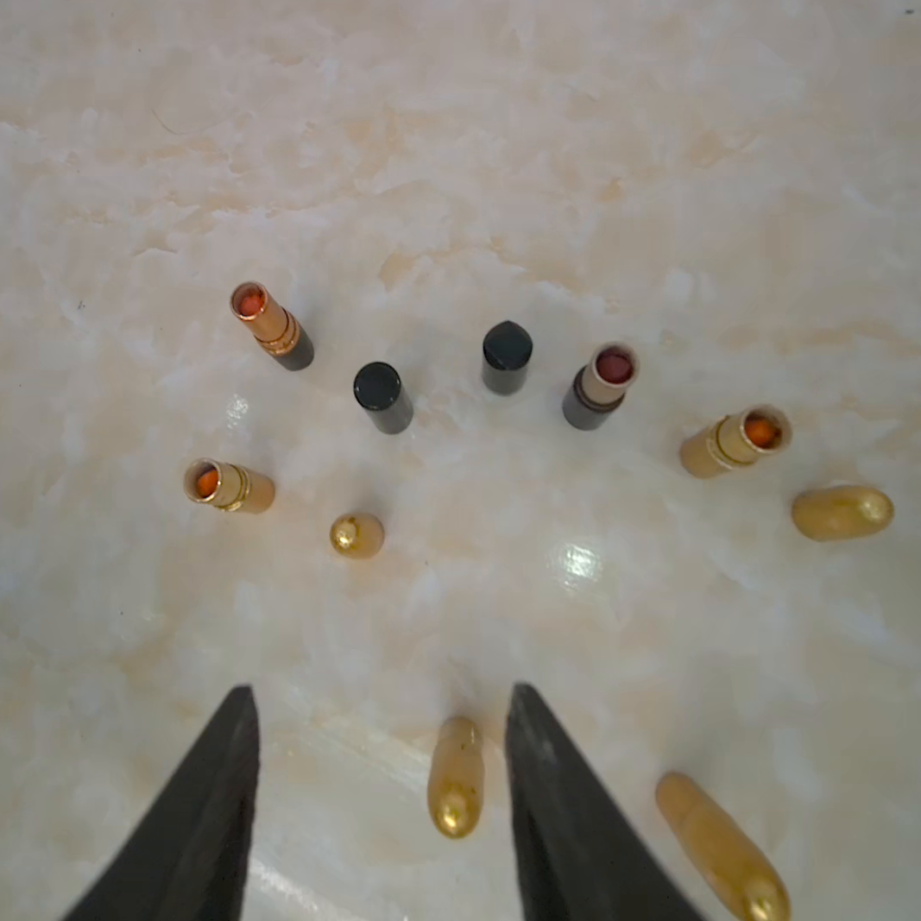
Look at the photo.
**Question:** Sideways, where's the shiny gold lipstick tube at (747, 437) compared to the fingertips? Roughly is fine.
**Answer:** 13 centimetres to the right

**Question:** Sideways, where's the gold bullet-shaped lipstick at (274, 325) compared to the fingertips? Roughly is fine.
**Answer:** 5 centimetres to the left

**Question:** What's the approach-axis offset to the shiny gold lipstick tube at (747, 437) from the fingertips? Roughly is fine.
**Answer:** about 12 centimetres

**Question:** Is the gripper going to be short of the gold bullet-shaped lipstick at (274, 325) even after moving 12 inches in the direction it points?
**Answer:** no

